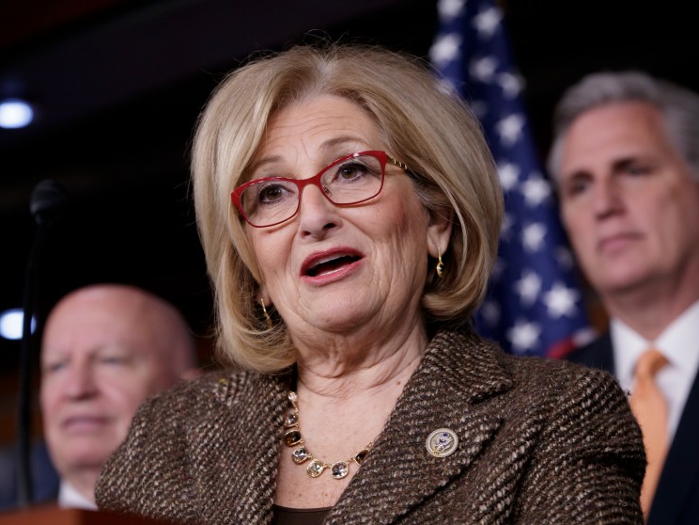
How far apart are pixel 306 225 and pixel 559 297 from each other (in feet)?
6.43

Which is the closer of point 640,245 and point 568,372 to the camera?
point 568,372

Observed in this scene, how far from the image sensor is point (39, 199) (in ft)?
7.46

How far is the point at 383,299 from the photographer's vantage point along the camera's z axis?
1.98m

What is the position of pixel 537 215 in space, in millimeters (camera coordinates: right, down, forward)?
(685, -169, 3767)

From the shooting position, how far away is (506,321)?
12.0 feet

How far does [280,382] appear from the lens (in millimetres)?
2118

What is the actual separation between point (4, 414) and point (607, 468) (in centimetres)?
664

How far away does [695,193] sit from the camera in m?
3.60

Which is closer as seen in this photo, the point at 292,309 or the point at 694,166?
the point at 292,309

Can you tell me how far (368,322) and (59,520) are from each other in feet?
2.90

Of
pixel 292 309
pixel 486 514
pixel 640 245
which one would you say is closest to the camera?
pixel 486 514

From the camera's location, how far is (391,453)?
1786 millimetres

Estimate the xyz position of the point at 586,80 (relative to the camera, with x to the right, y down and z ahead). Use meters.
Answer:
(0.90, -0.69, 3.92)

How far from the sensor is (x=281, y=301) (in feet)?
6.71

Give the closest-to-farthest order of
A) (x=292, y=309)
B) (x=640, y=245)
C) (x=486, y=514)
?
(x=486, y=514) < (x=292, y=309) < (x=640, y=245)

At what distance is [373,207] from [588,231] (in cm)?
179

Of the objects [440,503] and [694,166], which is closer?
[440,503]

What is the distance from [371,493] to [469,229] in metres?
0.63

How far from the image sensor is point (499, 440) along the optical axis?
175 centimetres

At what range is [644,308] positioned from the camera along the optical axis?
11.4 ft

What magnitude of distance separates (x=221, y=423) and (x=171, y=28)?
2780 mm

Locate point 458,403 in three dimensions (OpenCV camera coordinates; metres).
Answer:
(0.20, 0.25, 1.85)
